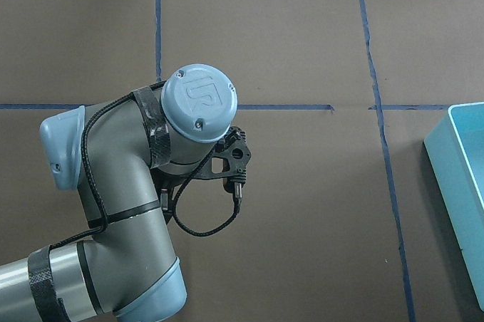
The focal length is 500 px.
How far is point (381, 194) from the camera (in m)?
0.846
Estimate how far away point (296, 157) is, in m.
0.863
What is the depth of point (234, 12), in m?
0.975
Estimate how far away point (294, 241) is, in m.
0.814
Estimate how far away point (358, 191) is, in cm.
85.0
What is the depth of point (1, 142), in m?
0.871
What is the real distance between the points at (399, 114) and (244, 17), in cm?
34.1
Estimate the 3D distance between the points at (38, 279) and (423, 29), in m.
0.876
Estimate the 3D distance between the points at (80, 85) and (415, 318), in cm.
67.7
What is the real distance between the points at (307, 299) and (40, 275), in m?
0.477
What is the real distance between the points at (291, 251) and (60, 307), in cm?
46.1
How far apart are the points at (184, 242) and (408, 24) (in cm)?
61.5
